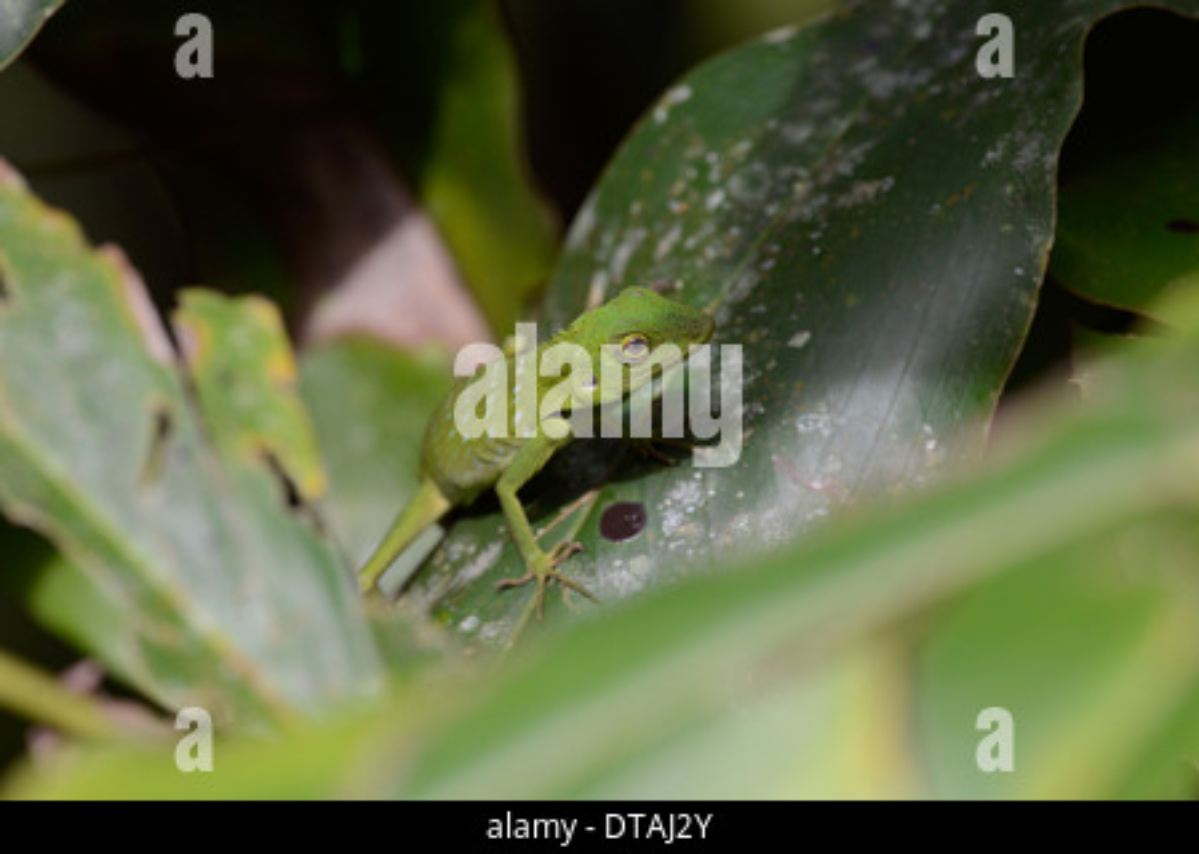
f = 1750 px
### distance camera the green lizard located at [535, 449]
roughly 0.246 m

